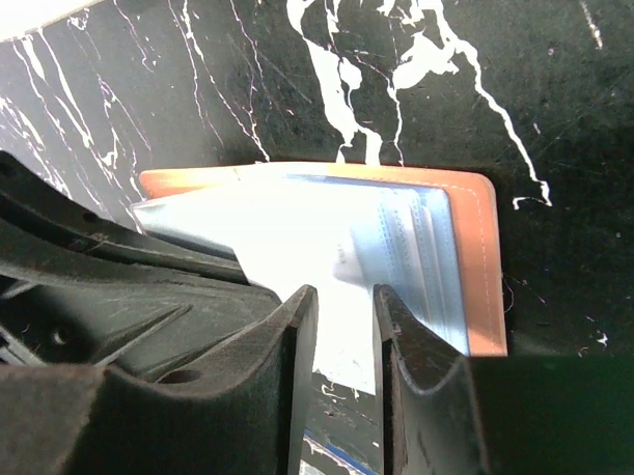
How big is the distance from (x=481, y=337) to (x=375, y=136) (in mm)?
75

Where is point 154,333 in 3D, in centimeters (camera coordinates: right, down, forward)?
(-6.2, 3.7, 18.0)

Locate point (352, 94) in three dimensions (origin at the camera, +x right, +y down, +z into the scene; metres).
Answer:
(0.010, -0.041, 0.129)

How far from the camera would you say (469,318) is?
144 mm

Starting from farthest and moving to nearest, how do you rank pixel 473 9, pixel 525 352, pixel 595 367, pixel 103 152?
pixel 103 152 → pixel 525 352 → pixel 473 9 → pixel 595 367

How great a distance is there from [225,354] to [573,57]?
0.299ft

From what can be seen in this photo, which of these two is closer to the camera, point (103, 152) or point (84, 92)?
point (84, 92)

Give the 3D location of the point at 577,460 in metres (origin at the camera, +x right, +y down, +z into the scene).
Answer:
(0.017, 0.015, 0.027)

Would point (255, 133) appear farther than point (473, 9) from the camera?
Yes

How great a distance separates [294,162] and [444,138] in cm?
6.3

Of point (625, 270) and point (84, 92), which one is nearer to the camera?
point (625, 270)

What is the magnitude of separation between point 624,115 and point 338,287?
0.108 m

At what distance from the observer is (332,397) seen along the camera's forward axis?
0.851 feet

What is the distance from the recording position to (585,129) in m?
0.091

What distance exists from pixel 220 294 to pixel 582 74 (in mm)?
139

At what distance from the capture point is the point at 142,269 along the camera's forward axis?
0.175m

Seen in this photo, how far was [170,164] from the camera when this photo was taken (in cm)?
22.9

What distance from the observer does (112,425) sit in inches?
1.67

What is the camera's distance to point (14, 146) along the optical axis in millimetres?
401

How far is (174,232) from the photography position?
0.640 feet

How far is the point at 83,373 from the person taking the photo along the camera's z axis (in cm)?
3.9

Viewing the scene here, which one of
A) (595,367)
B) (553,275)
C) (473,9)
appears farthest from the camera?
(553,275)

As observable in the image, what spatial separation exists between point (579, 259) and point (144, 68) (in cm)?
18.1
